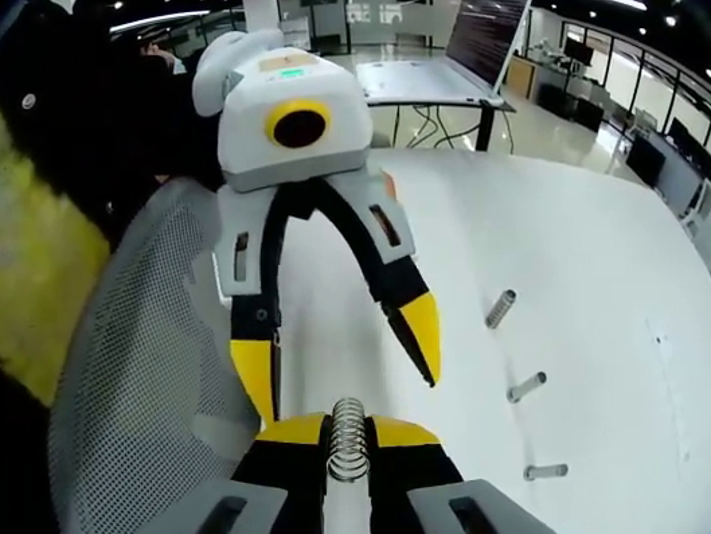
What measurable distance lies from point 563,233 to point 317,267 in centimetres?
41.0

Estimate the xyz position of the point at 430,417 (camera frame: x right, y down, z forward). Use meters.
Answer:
(0.073, 0.139, 0.234)

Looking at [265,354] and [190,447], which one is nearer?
[265,354]

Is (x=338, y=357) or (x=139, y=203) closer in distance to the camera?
(x=139, y=203)

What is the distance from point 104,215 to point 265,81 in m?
0.152

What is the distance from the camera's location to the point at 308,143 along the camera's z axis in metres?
0.121

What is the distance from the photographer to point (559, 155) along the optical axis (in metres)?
2.290

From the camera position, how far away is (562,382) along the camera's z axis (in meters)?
0.240

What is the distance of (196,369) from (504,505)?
0.872ft

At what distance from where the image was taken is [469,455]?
206 millimetres

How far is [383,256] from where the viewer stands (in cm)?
14.8

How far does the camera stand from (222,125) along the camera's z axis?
105 mm

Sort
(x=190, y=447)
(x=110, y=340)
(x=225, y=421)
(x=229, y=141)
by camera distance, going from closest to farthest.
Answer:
(x=229, y=141) < (x=110, y=340) < (x=190, y=447) < (x=225, y=421)

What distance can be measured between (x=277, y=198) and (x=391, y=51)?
5716 millimetres

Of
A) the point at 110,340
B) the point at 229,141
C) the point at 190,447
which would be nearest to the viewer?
the point at 229,141

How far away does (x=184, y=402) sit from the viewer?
20.1 cm

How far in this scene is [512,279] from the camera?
1.097 feet

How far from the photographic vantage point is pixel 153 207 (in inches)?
8.59

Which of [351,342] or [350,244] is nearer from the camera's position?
[350,244]

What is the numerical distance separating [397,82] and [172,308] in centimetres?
53.8

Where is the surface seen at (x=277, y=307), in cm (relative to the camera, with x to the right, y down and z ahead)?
(-4.1, 2.1, 14.4)

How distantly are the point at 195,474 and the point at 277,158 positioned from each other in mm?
259

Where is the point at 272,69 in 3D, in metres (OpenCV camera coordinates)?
(-0.034, -0.085, 0.096)
